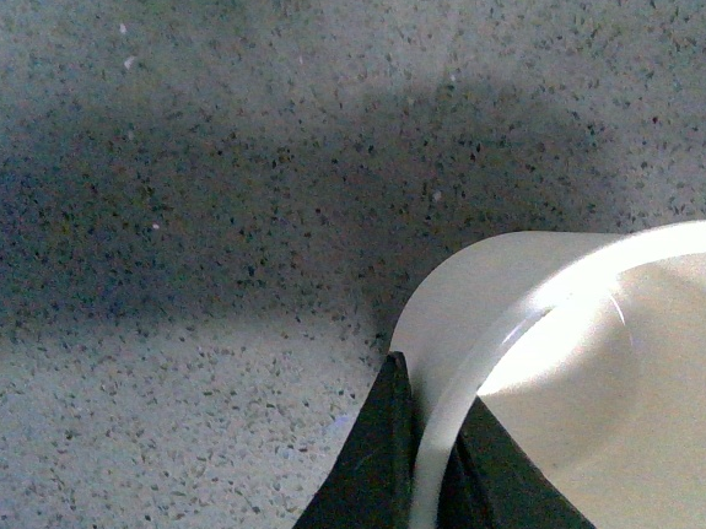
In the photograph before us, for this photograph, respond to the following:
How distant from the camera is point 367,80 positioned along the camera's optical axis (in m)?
0.161

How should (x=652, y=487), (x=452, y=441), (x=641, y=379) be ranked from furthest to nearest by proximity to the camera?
1. (x=641, y=379)
2. (x=652, y=487)
3. (x=452, y=441)

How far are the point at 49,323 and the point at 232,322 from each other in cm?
6.2

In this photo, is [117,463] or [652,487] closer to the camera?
[652,487]

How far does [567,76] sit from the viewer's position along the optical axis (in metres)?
0.159

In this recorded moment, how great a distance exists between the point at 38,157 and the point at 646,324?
203mm

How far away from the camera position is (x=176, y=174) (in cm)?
16.4

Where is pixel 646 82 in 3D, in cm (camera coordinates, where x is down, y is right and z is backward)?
(-6.0, 9.7, -15.8)

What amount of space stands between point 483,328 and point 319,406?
10.3cm

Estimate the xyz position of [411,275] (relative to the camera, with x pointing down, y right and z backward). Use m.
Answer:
(0.004, 0.019, -0.160)

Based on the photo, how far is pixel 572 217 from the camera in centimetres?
16.1

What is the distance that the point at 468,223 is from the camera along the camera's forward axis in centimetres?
16.1

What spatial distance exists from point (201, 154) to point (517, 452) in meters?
0.134

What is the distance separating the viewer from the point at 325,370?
0.528ft

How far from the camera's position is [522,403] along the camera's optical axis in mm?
160

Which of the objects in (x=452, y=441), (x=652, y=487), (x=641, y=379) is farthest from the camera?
(x=641, y=379)

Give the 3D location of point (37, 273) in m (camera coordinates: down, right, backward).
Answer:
(0.003, -0.105, -0.166)

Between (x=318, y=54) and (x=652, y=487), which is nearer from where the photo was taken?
(x=652, y=487)

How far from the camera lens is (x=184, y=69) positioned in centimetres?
16.3

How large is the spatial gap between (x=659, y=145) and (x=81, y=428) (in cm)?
21.4

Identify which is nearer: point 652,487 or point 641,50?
point 652,487

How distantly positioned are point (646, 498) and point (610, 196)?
9.2cm

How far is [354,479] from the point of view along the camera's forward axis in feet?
0.215
